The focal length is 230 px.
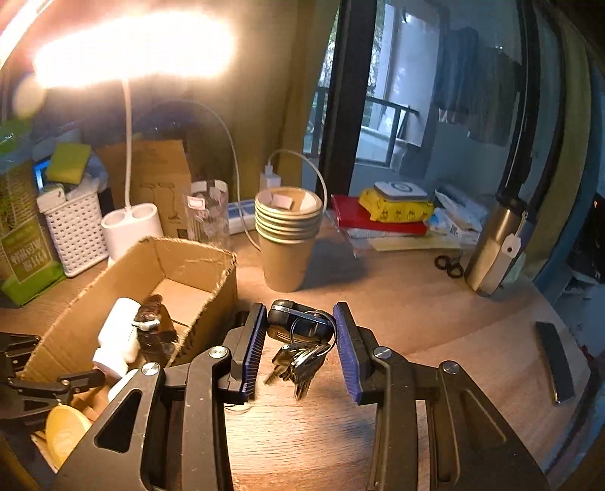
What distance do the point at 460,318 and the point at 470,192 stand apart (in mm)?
2058

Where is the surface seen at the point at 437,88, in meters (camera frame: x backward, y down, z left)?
(-1.127, -1.102, -0.961)

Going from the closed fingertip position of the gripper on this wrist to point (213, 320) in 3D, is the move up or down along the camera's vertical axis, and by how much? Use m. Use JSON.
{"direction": "down", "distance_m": 0.028}

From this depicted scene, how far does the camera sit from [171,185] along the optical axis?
28.7 centimetres

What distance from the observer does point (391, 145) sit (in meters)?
1.986

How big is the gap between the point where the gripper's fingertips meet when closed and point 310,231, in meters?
0.118

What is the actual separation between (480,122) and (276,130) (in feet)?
4.494

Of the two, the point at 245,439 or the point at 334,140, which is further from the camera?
the point at 334,140

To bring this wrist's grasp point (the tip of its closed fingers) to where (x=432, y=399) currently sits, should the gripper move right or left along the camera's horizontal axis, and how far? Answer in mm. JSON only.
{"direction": "right", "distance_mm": 46}

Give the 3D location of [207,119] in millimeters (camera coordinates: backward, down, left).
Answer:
(-326, -213, 154)

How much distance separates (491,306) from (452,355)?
148mm

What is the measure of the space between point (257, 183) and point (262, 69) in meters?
0.215

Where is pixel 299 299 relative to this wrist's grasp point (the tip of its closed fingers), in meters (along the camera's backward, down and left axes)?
(-0.147, 0.027, 0.001)

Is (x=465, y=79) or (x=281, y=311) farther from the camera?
(x=465, y=79)

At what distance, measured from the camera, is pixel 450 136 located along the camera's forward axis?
1.658 metres

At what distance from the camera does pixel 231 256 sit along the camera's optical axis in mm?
221

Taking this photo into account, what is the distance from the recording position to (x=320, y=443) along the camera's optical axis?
0.454 feet

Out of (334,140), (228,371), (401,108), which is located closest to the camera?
(228,371)

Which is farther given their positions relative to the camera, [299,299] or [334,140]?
[334,140]

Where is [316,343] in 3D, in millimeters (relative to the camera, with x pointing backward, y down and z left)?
(-112, 49, -9)

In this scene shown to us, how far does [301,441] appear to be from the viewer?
0.139m

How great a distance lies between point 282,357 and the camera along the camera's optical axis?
11.4 centimetres

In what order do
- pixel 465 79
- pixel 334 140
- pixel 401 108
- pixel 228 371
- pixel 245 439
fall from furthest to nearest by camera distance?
pixel 401 108 > pixel 465 79 > pixel 334 140 > pixel 245 439 > pixel 228 371

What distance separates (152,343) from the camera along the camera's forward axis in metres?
0.141

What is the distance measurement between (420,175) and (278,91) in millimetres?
2081

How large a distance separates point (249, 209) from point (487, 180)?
6.681ft

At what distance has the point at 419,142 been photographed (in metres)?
1.812
